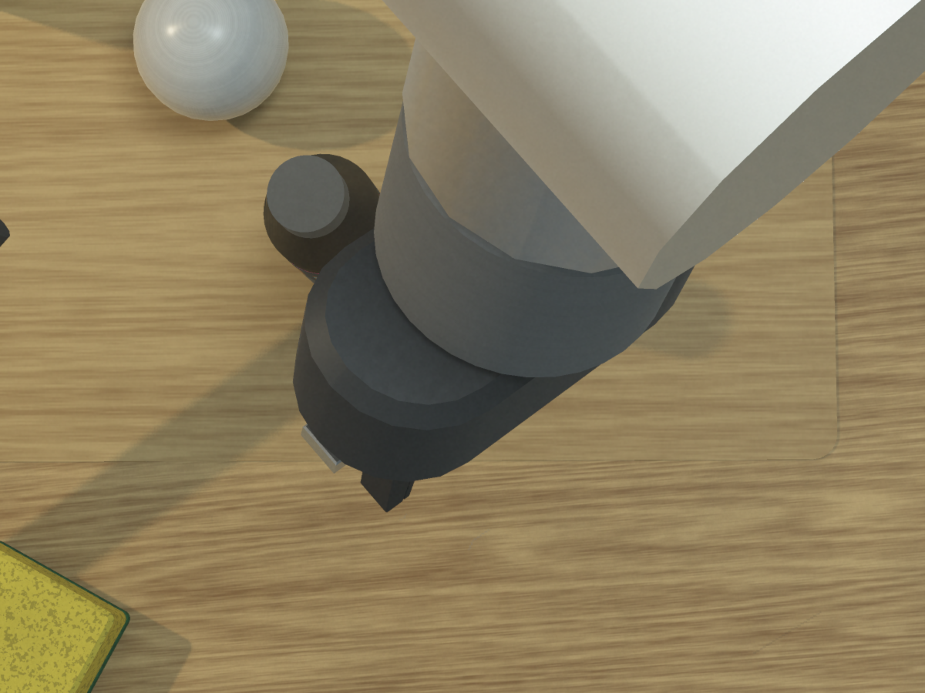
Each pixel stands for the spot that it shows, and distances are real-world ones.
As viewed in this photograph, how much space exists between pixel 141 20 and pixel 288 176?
0.129 m

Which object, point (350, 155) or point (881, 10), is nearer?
point (881, 10)

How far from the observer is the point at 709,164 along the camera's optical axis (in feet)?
1.028

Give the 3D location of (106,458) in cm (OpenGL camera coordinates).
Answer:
(-15.7, -4.9, -86.2)

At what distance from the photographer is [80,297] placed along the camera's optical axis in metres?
0.871

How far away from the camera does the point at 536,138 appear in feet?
1.121

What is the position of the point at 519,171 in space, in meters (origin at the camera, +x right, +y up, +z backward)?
(0.011, 0.034, -0.377)

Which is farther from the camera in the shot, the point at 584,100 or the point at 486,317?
the point at 486,317

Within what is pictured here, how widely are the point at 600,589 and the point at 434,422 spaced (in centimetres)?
40.6

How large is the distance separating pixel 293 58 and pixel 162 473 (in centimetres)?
19.4

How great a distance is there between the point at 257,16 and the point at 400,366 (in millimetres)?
408

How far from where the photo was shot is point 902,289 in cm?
83.8

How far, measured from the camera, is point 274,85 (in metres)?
0.843

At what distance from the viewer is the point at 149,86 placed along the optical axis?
0.836 metres

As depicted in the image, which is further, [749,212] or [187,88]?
[187,88]

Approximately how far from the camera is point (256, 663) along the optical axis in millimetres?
846

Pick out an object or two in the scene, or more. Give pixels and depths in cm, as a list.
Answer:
- bottle (317, 209): 74.4 cm

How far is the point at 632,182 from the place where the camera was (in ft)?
1.070
